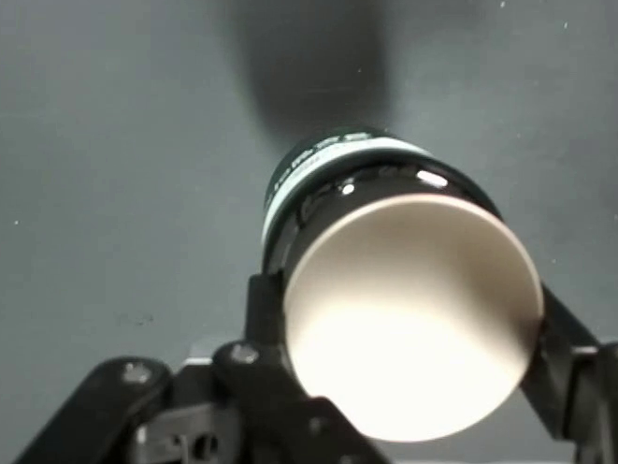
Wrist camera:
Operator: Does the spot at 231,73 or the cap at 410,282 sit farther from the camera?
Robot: spot at 231,73
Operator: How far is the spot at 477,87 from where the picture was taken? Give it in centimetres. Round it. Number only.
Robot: 31
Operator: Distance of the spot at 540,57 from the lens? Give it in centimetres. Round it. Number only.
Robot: 31
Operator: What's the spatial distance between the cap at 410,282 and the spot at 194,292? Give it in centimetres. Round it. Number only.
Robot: 22
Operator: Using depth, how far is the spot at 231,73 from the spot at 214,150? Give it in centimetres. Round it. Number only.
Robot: 4
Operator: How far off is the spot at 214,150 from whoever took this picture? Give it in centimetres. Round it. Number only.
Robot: 32
